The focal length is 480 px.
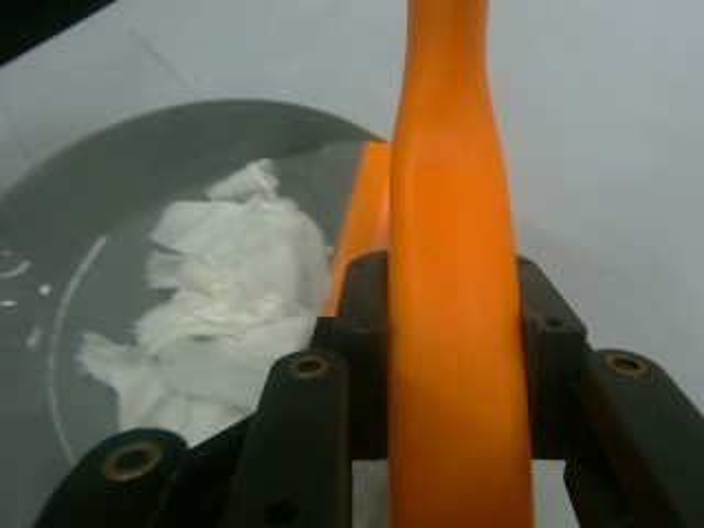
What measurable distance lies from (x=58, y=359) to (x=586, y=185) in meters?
0.221

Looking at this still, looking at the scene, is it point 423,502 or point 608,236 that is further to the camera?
point 608,236

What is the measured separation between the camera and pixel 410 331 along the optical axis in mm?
81

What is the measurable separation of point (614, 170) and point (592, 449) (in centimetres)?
14.3

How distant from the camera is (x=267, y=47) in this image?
27.3 centimetres

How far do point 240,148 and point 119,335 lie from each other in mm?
95

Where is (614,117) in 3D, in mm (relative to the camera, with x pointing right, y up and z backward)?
(109, 60, -187)

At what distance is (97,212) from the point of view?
224 millimetres

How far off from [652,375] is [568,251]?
10.9 centimetres

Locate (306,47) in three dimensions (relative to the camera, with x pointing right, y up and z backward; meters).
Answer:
(-0.024, 0.118, -0.263)

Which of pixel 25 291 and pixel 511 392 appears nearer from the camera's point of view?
pixel 511 392

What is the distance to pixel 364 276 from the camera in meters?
0.097

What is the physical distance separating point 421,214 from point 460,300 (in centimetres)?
1.8

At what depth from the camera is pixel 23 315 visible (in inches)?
8.38

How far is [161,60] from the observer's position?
295mm

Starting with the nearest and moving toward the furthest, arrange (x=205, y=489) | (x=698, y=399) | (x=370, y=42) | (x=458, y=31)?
(x=205, y=489) → (x=458, y=31) → (x=698, y=399) → (x=370, y=42)

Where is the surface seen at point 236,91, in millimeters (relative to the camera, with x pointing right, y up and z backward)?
(-61, 93, -262)

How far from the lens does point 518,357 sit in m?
0.078

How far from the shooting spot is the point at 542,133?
19.3 cm

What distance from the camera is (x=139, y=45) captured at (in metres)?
0.308

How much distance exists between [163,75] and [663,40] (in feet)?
0.855

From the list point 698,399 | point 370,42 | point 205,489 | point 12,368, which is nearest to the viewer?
point 205,489

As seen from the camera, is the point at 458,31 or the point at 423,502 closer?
the point at 423,502
